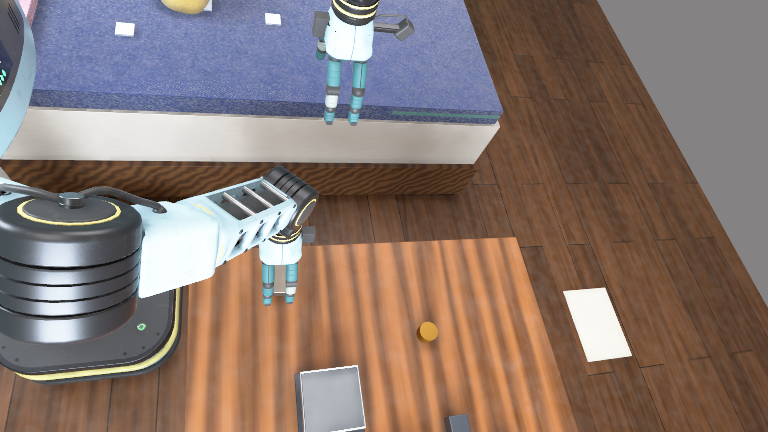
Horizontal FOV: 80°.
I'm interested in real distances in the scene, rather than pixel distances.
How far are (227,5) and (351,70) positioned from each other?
472 mm

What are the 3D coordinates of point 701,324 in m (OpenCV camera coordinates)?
(1.443, 0.493, 2.094)

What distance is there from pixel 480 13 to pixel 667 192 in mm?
1499

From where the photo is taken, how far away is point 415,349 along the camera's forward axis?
0.877 metres

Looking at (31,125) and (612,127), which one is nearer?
(31,125)

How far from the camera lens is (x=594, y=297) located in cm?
201.0

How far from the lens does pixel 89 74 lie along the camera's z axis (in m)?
1.286

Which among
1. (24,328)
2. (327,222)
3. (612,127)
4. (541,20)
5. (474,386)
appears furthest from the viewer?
(541,20)

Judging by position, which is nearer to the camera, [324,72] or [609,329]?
[324,72]

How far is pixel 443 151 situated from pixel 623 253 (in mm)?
1080

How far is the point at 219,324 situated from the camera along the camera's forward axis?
81.1 centimetres

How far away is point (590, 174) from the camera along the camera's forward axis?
238.8 cm

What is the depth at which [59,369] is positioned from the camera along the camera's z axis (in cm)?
119.3

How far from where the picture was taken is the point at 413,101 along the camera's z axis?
60.98 inches

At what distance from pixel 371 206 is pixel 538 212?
2.665 feet

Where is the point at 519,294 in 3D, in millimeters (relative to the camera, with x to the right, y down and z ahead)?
(292, 169, 993)

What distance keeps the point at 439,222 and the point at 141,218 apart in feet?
5.602

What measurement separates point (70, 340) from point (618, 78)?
10.470 feet

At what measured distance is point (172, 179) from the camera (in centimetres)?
162.2

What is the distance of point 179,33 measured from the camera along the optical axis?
143.9 centimetres

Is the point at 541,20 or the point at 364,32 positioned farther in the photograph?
the point at 541,20

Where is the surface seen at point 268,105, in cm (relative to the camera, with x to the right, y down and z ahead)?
(-35.5, -34.0, 141.7)

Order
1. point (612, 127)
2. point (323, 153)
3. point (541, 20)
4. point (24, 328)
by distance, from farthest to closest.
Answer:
point (541, 20), point (612, 127), point (323, 153), point (24, 328)
